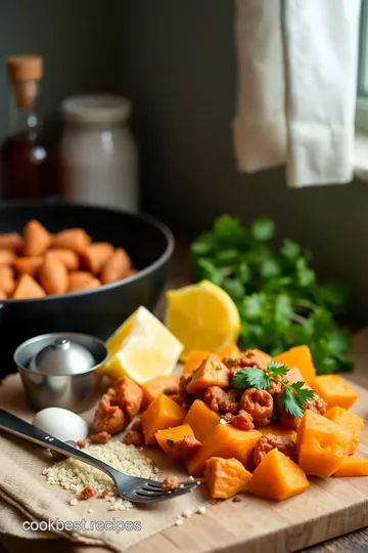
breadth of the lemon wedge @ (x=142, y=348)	5.1 cm
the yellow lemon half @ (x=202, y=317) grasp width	6.8 cm
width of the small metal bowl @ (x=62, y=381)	6.3 cm
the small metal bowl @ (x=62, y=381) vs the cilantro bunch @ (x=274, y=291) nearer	The small metal bowl
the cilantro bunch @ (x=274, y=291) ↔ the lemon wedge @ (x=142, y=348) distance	17.7 cm
